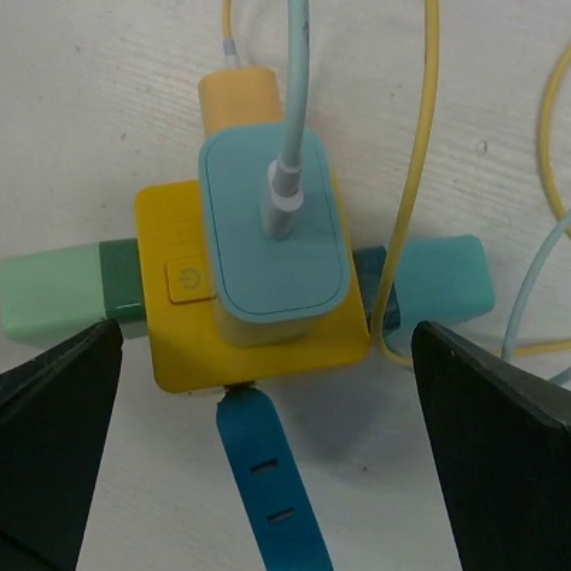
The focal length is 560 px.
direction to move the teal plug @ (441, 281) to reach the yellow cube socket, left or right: left
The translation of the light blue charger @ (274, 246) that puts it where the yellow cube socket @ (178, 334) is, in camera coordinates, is 2.6cm to the left, 2.2cm down and 3.8cm forward.
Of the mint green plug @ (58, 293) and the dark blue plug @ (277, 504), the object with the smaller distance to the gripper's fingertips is the dark blue plug.
